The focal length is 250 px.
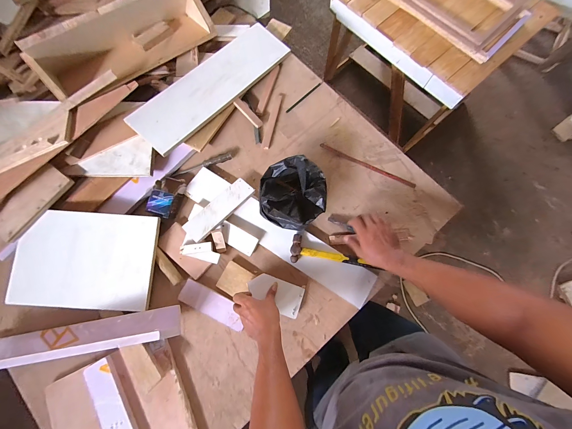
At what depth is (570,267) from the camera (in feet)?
4.547

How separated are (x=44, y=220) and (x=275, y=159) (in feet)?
2.169

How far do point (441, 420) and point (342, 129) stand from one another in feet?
2.413

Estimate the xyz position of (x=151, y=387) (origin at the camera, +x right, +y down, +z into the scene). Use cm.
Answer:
(-31.5, 40.5, 57.6)

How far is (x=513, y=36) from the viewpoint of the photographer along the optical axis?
1.047 meters

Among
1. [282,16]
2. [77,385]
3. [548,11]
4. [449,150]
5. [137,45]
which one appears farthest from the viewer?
[282,16]

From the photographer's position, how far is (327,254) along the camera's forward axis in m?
0.667

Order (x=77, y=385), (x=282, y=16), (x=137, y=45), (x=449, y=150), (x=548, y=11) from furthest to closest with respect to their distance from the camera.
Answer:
(x=282, y=16) > (x=449, y=150) > (x=548, y=11) > (x=137, y=45) > (x=77, y=385)

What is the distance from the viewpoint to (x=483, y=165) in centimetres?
153.2

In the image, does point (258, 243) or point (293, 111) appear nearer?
point (258, 243)

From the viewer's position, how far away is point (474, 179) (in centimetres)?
161.6

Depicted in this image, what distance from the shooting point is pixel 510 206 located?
4.869 ft

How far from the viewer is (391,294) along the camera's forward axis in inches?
56.08

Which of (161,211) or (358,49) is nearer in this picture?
(161,211)

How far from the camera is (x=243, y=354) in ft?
2.119

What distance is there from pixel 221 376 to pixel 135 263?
372 millimetres

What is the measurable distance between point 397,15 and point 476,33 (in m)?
0.331

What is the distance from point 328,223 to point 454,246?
1341mm

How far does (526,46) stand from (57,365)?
10.058 feet

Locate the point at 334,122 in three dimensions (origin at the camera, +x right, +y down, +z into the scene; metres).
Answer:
(0.162, -0.304, 0.811)

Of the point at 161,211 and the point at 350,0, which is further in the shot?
the point at 350,0

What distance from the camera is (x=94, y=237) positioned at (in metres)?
0.667

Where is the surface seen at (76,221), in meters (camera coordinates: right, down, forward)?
(-0.573, 0.018, 0.671)
